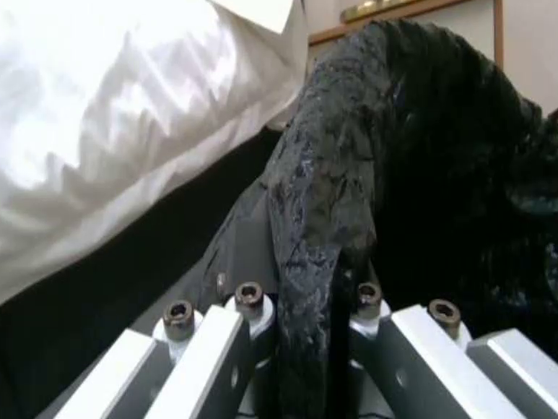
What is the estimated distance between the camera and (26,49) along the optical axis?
307mm

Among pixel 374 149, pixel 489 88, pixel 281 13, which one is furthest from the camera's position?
pixel 281 13

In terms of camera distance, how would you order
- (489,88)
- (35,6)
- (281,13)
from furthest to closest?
(281,13), (35,6), (489,88)

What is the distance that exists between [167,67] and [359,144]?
1.308 feet

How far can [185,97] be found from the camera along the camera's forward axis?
47.7cm

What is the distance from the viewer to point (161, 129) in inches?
17.15

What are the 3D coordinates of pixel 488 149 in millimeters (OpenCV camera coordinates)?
(118, -25, 207)

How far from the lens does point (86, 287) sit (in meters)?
0.392

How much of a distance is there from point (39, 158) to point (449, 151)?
12.57 inches

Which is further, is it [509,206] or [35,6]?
[35,6]

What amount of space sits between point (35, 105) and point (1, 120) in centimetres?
3.4

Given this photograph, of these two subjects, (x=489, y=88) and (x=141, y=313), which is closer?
(x=489, y=88)

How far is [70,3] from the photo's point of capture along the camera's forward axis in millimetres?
361

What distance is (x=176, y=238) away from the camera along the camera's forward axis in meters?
0.540

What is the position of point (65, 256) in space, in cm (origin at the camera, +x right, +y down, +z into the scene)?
(-21.2, 3.5, 33.7)

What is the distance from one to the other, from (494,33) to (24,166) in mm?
753

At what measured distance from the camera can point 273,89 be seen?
69.2 centimetres

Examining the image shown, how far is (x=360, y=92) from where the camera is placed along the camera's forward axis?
13.1 cm

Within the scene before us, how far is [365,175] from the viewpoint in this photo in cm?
11.7

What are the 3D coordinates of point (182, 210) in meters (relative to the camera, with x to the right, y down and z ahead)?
(-0.152, 0.001, 0.545)

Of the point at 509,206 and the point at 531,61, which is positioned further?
the point at 531,61

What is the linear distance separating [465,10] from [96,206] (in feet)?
2.237

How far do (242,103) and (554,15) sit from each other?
80.6 cm
